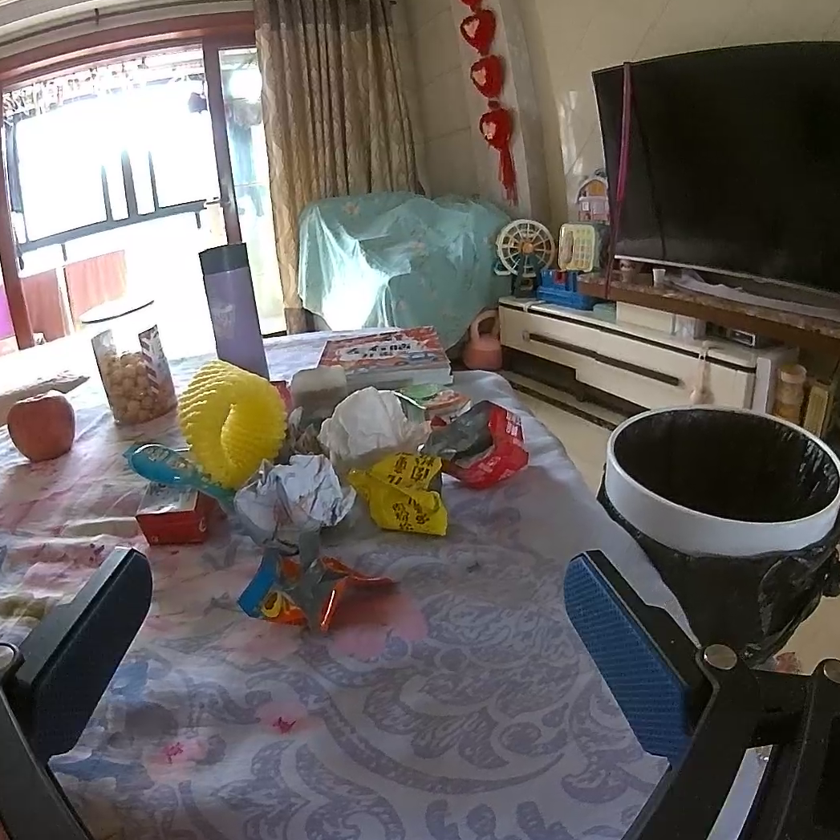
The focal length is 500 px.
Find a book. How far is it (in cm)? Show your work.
Location: (391, 359)
Opposite edges: (319, 363), (446, 355)
Span in the image = √((446 - 319)² + (363 - 355)²) = 127 px
Actual span ≈ 15.0 cm
Depth = focal length · actual span / span in the image = 500 · 15.0 / 127 = 59.1 cm
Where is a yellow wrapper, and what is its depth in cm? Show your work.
Location: (391, 486)
Opposite edges: (398, 454), (398, 529)
Span in the image = 529 - 454 = 75 px
Actual span ≈ 4.9 cm
Depth = focal length · actual span / span in the image = 500 · 4.9 / 75 = 32.7 cm
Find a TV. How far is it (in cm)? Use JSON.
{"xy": [726, 120], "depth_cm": 89.8}
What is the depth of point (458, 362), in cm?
198.4
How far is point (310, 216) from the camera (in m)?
2.302
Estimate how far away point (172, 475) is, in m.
0.347
